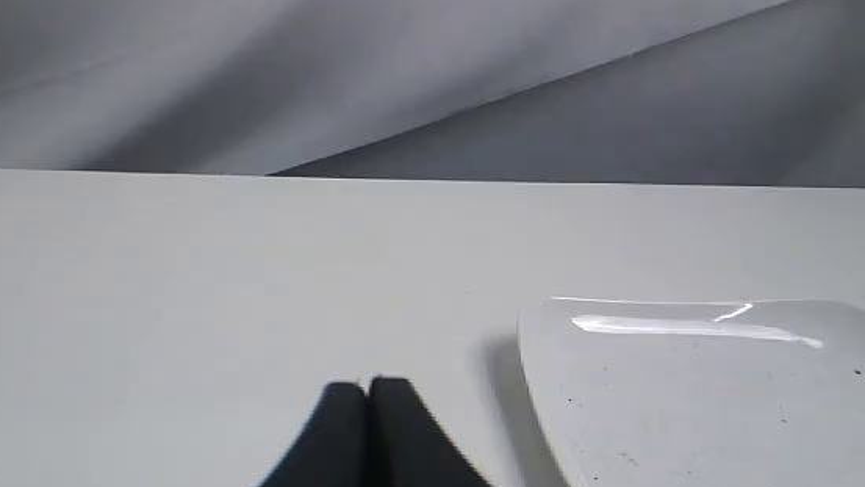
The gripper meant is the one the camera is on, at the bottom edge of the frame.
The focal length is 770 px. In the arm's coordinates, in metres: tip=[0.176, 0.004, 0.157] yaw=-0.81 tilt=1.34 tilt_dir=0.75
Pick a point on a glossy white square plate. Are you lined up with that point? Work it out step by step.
Glossy white square plate: at (567, 423)
Where the gripper would land if lowered straight down: below the picture
Error right in the picture ≈ 0.117 m
Error up in the picture ≈ 0.207 m
Picture right, in the arm's axes = (cos(yaw), sin(yaw)) = (cos(-0.81), sin(-0.81)) = (0.689, -0.724)
Picture up, in the arm's axes = (-sin(yaw), cos(yaw)) = (0.724, 0.689)
Move = error right × picture right + error up × picture up = 0.117 × (0.689, -0.724) + 0.207 × (0.724, 0.689) = (0.230, 0.058) m
New position = tip + move = (0.176, 0.004) + (0.230, 0.058) = (0.406, 0.062) m
Length of the move = √(0.230² + 0.058²) = 0.237 m
Lined up (within 0.02 m)? 0.237 ≥ 0.02, so no
